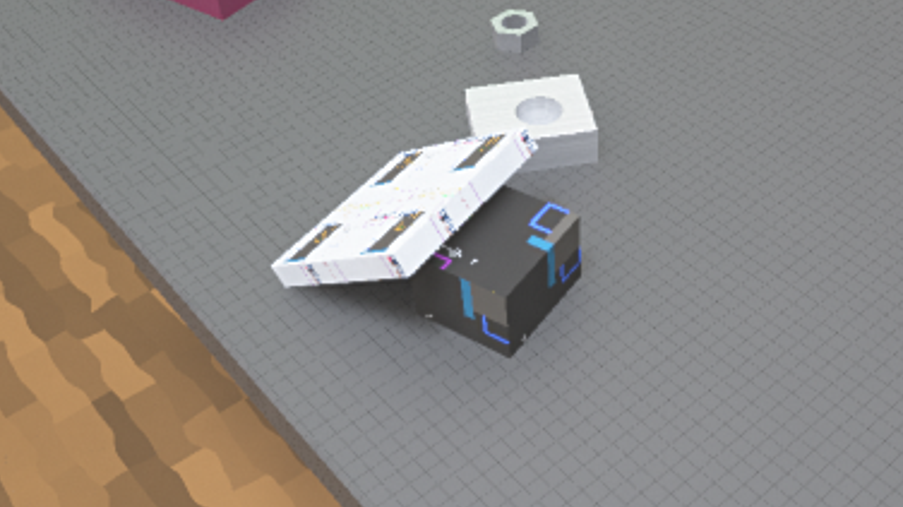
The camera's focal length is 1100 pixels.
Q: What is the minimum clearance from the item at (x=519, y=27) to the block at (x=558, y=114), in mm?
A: 59
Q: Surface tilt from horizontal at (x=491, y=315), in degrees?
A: 90
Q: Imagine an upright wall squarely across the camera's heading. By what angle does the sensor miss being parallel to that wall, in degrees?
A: 44
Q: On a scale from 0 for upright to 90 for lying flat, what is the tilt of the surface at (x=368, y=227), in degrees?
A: 59
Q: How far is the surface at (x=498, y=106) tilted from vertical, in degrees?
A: 90
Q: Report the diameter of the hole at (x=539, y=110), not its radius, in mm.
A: 26
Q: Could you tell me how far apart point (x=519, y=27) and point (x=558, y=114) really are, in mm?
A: 104
